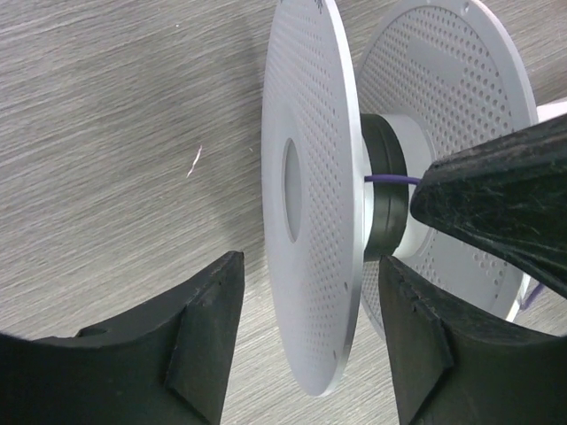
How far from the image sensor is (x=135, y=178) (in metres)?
0.283

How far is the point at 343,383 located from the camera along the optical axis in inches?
13.15

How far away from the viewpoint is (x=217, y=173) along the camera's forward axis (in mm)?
293

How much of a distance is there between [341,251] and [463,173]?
4.6cm

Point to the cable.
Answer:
[392,180]

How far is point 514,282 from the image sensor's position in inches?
4.83

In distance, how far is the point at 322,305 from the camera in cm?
13.8

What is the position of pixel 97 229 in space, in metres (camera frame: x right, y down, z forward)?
(-0.132, 0.012, 0.283)

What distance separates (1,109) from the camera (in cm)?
26.3

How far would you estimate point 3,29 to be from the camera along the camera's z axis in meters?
0.258

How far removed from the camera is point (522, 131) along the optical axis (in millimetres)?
84

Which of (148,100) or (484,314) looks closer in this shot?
(484,314)

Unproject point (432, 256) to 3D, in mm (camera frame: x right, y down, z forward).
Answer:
(69, 20, 172)

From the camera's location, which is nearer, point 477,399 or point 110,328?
point 477,399

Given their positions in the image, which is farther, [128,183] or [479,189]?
[128,183]

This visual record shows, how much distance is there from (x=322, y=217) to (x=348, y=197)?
0.023 m

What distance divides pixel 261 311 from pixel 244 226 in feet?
0.234

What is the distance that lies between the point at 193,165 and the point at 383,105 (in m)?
0.146
